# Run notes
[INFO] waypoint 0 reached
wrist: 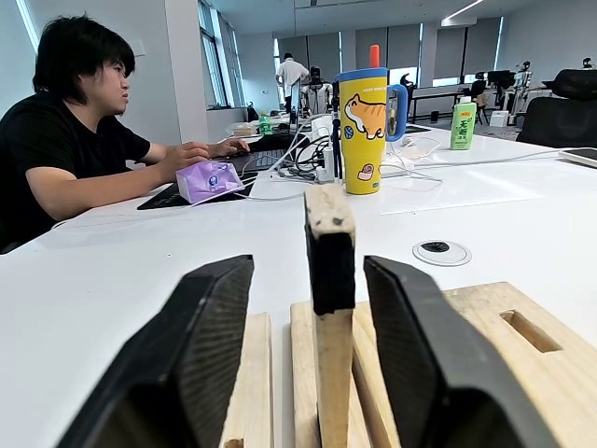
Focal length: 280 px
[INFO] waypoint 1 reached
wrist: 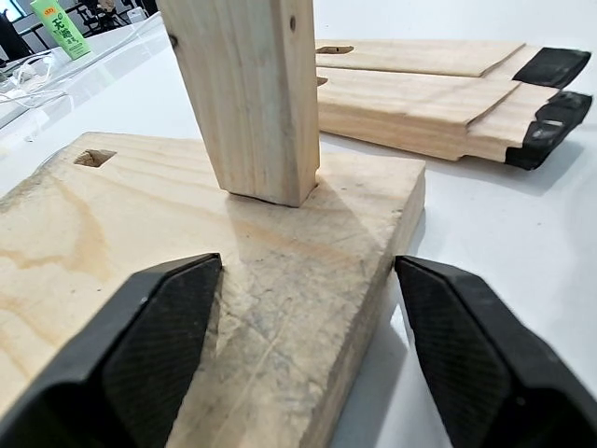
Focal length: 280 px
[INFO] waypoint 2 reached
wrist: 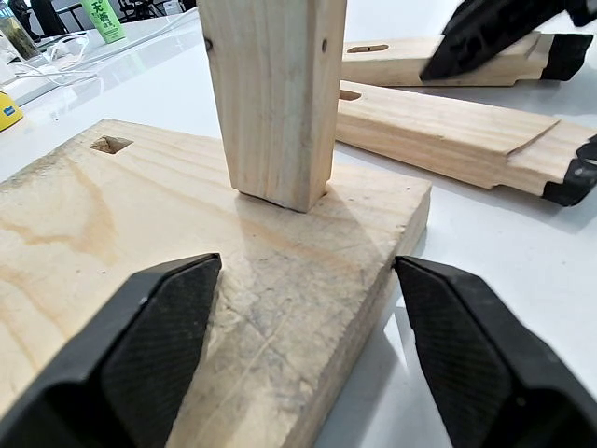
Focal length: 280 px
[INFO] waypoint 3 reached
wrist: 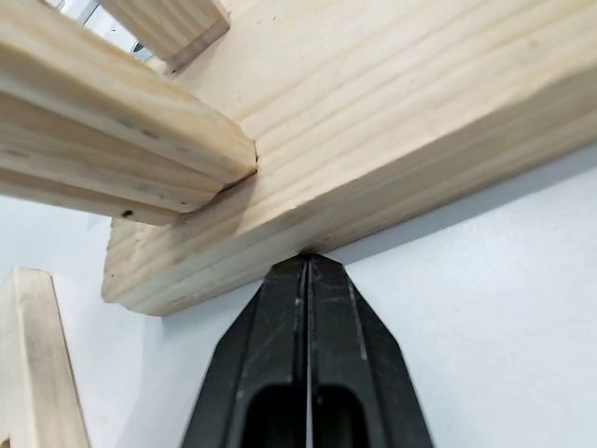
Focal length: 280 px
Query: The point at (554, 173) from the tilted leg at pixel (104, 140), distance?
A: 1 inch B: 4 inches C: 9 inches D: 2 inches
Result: B
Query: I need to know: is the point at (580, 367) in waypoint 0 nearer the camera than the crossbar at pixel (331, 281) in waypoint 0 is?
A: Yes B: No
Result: B
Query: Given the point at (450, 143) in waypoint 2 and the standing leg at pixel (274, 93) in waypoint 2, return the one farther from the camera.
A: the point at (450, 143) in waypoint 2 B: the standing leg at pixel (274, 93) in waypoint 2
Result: A
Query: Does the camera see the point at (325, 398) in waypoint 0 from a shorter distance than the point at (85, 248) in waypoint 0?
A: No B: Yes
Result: B
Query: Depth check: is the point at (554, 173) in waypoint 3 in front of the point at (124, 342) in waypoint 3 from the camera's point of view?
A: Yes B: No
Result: A
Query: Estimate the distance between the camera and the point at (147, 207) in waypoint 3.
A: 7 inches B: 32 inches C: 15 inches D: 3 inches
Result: D
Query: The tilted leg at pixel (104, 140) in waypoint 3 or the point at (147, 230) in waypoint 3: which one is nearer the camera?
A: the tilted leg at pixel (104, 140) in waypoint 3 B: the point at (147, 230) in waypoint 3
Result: A
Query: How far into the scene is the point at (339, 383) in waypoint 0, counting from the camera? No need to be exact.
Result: 4 inches
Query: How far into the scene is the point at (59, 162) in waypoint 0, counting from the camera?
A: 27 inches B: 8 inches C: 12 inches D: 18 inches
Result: A
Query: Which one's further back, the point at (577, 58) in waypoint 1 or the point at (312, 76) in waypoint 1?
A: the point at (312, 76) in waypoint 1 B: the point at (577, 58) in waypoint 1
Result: B
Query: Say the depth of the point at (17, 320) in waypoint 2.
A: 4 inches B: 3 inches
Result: A
